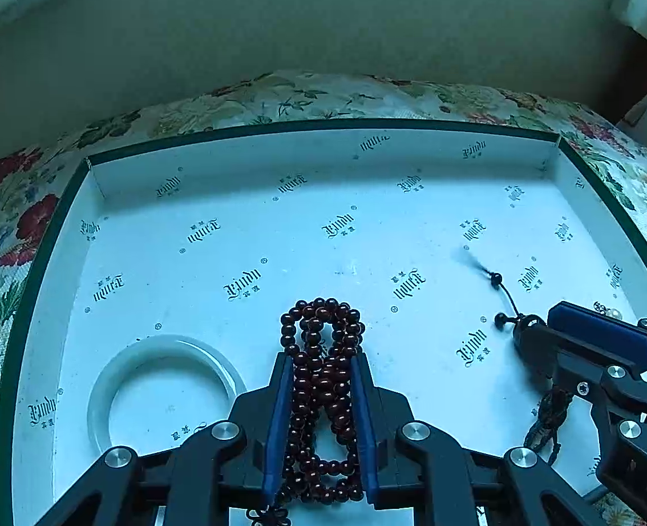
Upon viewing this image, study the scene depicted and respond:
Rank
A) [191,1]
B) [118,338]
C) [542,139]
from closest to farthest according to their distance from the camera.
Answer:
[118,338] < [542,139] < [191,1]

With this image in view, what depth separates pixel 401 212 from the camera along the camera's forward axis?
19.7cm

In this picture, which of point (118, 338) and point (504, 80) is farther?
point (504, 80)

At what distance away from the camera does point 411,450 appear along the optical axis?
0.071m

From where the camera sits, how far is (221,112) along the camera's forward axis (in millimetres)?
273

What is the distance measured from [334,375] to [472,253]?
10.8cm

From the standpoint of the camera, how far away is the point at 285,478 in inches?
4.00

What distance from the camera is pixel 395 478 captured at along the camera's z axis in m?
0.065

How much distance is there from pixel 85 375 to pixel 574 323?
218 mm

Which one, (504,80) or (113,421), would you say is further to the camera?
(504,80)

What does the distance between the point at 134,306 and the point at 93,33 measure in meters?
0.346

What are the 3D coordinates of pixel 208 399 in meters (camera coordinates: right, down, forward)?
(-0.046, 0.054, 0.128)

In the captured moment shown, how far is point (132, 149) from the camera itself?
0.180m

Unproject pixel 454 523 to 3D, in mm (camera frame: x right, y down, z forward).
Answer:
(24, 47, 47)

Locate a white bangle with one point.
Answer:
(163,395)

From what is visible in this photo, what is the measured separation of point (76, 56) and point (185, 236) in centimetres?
32.2

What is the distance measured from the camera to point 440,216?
197 mm

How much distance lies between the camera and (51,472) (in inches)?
3.80
